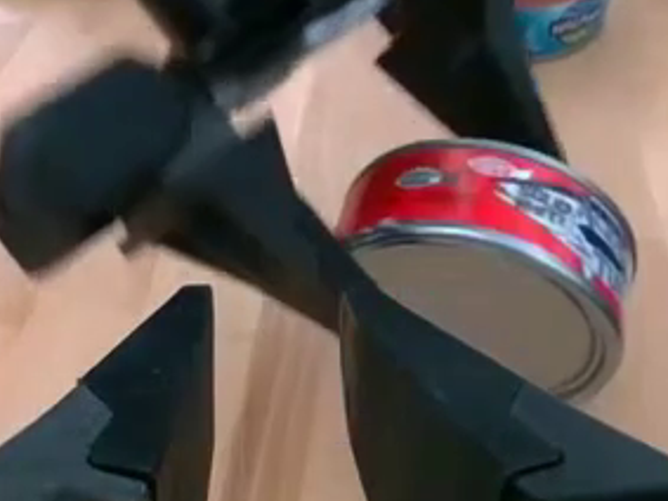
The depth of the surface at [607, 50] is 38.1 centimeters.
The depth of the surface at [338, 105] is 37.0 centimeters.
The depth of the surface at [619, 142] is 33.6 centimeters.
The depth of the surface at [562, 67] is 37.5 centimeters.
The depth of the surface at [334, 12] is 19.8 centimeters.
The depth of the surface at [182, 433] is 7.1 centimeters.
